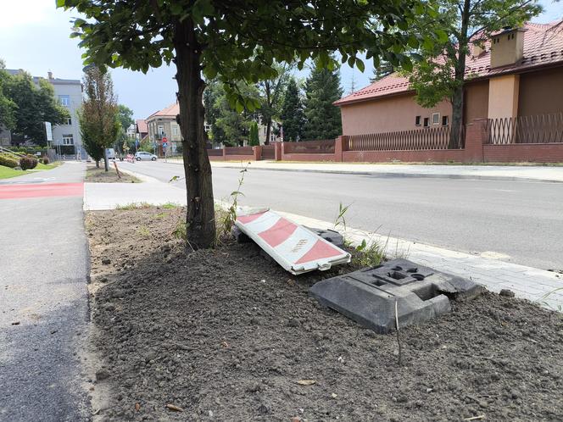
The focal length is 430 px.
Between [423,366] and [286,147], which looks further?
[286,147]

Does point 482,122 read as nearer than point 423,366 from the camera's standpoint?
No

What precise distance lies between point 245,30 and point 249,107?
0.91 meters

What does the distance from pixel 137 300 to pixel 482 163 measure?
20983 millimetres

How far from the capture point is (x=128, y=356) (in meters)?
2.56

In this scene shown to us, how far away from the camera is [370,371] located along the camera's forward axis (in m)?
2.27

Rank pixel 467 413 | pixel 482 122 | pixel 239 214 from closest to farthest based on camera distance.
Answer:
1. pixel 467 413
2. pixel 239 214
3. pixel 482 122

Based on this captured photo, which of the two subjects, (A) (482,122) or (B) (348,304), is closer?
(B) (348,304)

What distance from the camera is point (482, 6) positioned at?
71.8ft

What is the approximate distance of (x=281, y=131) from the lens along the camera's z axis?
5903 centimetres

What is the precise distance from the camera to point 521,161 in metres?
19.8

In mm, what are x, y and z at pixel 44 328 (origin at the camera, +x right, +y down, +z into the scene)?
(-1776, 880, 3225)

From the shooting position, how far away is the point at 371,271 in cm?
336

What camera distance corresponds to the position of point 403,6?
327 centimetres

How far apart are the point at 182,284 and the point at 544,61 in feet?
81.0

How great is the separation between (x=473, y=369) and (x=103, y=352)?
7.18 feet

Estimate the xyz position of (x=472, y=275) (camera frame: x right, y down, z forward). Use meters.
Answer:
(1.82, 0.62, 4.10)

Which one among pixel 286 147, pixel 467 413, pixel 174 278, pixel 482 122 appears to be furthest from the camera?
pixel 286 147

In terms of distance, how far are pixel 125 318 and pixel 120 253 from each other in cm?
216

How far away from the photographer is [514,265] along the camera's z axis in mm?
4488

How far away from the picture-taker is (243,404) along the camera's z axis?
2.06 m

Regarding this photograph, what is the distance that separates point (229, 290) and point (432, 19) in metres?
2.75

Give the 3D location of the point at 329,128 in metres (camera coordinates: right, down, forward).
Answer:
(5.80, -10.01, 52.12)
